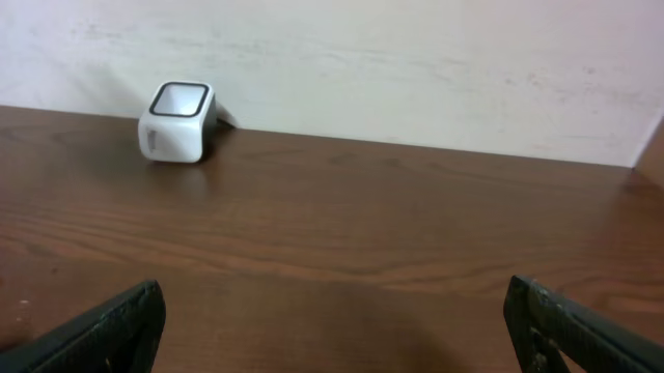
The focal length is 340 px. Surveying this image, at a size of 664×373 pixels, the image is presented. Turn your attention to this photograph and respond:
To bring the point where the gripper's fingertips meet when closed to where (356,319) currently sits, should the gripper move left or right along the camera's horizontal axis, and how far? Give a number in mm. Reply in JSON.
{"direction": "right", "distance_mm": 24}

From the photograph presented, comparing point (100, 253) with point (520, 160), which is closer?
point (100, 253)

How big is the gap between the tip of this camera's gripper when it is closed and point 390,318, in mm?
219

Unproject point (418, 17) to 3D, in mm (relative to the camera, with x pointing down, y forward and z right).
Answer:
(-249, 496, 133)

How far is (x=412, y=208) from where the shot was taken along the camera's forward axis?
43.9 cm

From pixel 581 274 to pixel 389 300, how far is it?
0.223 meters

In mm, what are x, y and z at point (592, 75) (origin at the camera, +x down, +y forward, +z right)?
(-172, 519, 411)

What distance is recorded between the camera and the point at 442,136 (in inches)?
23.05

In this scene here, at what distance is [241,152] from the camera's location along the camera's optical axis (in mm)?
530

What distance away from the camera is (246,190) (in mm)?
442

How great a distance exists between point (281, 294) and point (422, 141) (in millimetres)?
398

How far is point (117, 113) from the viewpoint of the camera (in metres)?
0.604

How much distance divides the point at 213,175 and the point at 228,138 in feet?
0.409

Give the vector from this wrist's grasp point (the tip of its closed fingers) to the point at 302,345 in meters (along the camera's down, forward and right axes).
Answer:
(0.091, 0.168, -0.021)

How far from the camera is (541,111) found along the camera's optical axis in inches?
21.74

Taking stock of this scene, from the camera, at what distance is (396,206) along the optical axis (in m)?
0.441

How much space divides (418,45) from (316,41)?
0.157 metres

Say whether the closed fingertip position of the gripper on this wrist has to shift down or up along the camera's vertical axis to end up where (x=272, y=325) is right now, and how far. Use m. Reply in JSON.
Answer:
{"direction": "down", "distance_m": 0.081}

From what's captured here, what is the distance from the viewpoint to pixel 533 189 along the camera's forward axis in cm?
51.0

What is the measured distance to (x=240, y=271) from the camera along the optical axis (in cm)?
32.1

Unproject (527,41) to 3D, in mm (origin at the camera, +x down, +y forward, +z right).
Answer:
(-216, 502, 299)

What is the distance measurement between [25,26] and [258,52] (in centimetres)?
38.2

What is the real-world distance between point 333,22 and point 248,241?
35.4 centimetres

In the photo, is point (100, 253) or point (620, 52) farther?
point (620, 52)

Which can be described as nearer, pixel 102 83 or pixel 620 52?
pixel 620 52

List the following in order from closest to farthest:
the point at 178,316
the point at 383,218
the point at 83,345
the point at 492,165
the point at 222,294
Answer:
1. the point at 83,345
2. the point at 178,316
3. the point at 222,294
4. the point at 383,218
5. the point at 492,165

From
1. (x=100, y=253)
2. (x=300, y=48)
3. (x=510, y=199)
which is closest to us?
(x=100, y=253)
